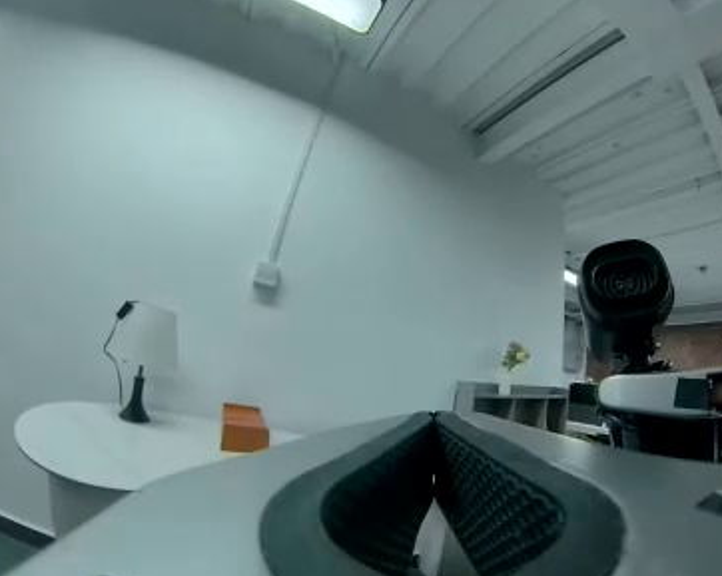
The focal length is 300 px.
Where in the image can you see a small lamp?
[136,353]

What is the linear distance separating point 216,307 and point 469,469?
122.5 cm

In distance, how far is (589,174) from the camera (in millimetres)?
1751

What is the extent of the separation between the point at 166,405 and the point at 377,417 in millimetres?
859

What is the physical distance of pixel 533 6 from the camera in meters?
0.85

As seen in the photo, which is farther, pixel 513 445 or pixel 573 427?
pixel 573 427

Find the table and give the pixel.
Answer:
(68,443)

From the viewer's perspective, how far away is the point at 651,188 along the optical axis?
1.59 m

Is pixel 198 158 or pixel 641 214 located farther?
pixel 641 214

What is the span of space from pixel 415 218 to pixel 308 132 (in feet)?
2.23

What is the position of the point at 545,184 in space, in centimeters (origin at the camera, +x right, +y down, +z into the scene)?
(142.2, -82.0, 197.4)

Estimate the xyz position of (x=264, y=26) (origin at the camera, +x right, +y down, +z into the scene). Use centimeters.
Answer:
(-59.0, -136.0, 129.6)

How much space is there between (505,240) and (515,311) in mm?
465

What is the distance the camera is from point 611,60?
0.89m

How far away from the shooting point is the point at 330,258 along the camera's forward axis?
132.9 cm

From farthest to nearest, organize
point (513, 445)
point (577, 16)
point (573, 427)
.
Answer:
point (573, 427)
point (577, 16)
point (513, 445)

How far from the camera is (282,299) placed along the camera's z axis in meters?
1.25

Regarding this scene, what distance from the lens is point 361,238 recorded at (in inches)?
54.77

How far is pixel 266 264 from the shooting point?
3.927 ft

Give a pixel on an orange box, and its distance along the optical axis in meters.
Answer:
[248,431], 0.895 meters
